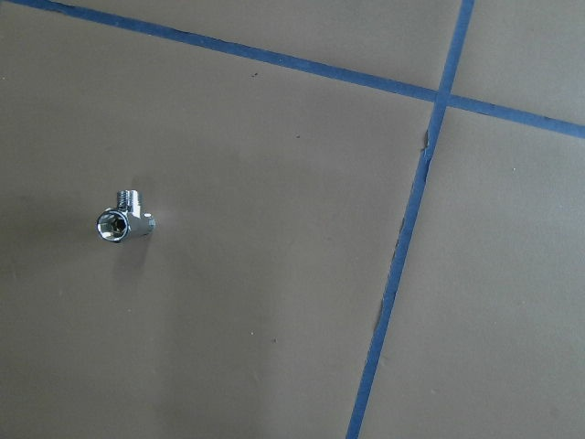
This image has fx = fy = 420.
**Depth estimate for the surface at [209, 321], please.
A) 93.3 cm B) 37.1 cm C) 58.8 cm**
B

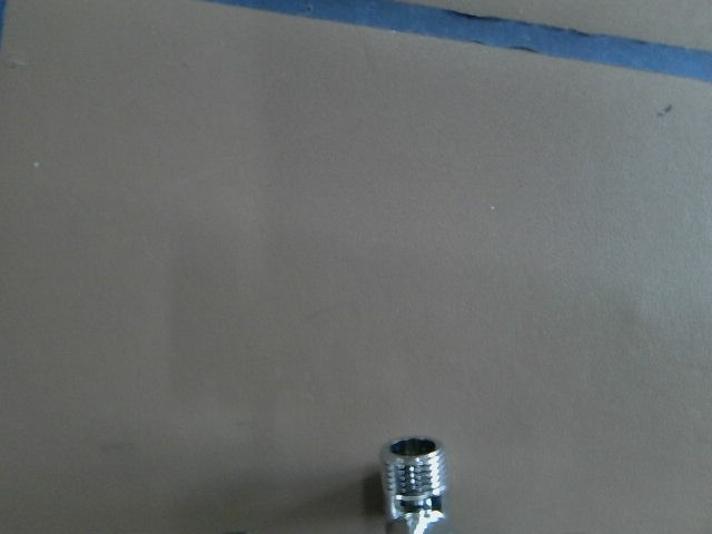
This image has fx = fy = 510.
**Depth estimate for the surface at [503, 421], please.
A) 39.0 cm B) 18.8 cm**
B

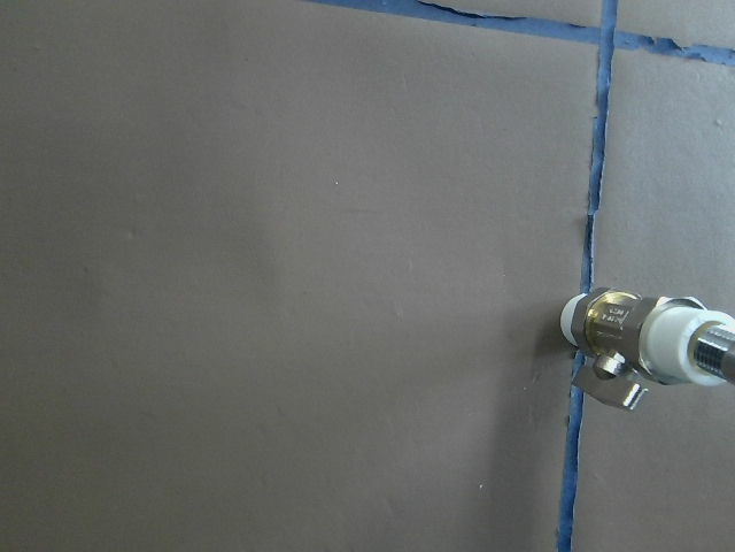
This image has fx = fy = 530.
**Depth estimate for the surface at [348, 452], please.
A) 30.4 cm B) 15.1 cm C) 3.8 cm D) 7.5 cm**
A

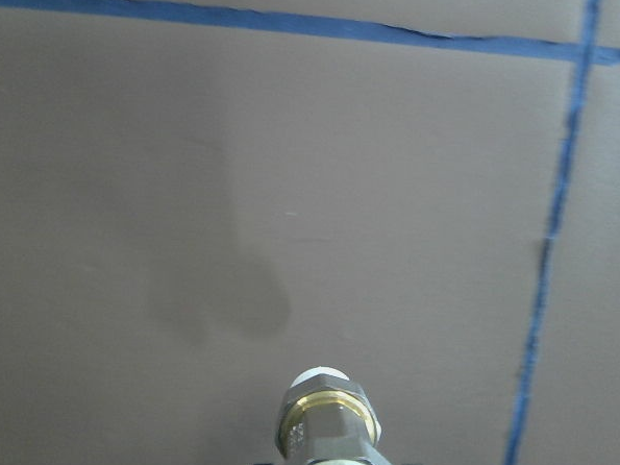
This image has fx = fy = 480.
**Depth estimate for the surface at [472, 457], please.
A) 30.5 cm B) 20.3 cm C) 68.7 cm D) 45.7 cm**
A

